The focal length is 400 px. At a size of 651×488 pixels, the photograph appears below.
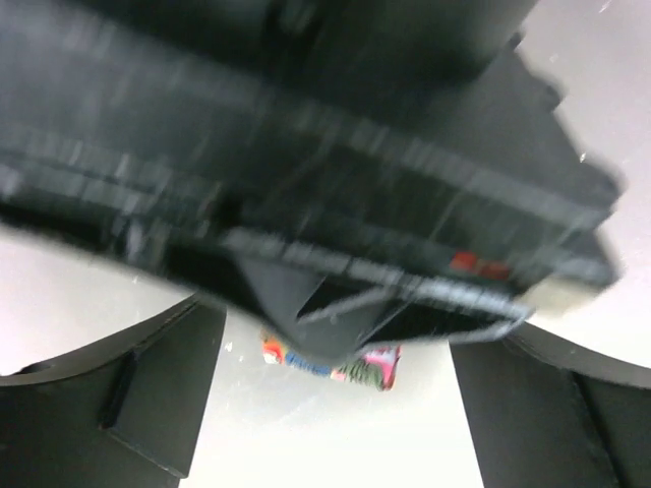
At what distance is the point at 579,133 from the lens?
0.134m

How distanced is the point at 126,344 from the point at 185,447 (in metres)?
0.042

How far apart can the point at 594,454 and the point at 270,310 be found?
69mm

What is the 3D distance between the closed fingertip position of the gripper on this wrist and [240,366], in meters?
0.053

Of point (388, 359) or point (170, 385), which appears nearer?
point (170, 385)

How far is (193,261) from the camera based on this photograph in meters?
0.072

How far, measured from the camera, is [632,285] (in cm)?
14.9

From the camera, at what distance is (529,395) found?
0.083 m

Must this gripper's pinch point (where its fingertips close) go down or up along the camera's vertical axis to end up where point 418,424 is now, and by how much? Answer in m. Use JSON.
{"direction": "down", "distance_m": 0.059}

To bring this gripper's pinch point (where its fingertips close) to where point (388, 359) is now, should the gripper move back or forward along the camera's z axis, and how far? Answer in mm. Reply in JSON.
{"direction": "back", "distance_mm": 19}

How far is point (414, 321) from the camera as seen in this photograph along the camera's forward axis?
0.288ft

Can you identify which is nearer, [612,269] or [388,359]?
[612,269]

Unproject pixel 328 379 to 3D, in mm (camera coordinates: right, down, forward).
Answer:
(-1, 57, 166)

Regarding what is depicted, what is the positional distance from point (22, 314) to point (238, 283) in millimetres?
132

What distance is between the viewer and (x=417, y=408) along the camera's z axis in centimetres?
16.9

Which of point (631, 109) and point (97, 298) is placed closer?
point (631, 109)

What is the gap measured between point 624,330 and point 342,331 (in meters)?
0.123

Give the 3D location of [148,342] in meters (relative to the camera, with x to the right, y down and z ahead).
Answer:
(-0.043, 0.023, 0.093)

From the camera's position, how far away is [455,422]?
0.562 ft

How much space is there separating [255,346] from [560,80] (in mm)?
146

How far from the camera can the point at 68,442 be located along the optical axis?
0.212 ft

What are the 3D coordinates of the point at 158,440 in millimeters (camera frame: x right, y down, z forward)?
(-42, 47, 95)

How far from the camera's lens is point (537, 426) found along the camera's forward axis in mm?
80

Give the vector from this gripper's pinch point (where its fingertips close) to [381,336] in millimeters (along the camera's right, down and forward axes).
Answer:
(12, 4, -47)

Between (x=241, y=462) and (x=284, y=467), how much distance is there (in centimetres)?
2.0

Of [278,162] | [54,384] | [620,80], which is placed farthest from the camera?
[620,80]

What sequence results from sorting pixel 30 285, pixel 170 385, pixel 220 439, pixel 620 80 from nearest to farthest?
pixel 170 385, pixel 620 80, pixel 30 285, pixel 220 439
